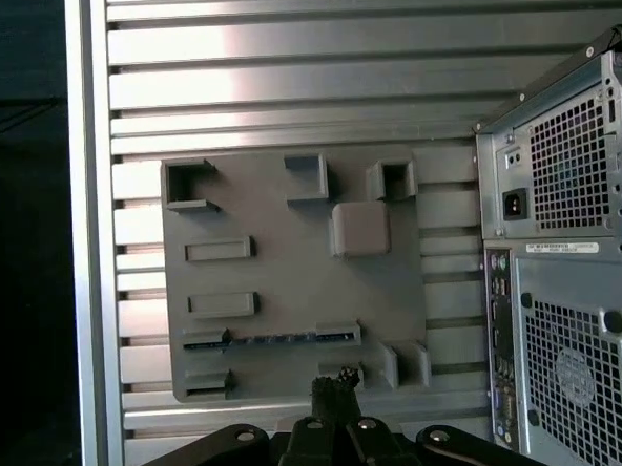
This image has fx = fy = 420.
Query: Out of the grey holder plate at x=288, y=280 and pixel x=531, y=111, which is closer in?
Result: pixel x=531, y=111
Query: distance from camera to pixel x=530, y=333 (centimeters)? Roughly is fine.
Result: about 29 cm
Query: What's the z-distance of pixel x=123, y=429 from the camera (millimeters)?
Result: about 353 mm
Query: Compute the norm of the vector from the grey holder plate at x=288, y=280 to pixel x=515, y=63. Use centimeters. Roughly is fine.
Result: about 28 cm
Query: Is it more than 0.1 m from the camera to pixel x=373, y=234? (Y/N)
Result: Y
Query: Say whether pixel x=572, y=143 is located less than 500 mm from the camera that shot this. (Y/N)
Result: Y
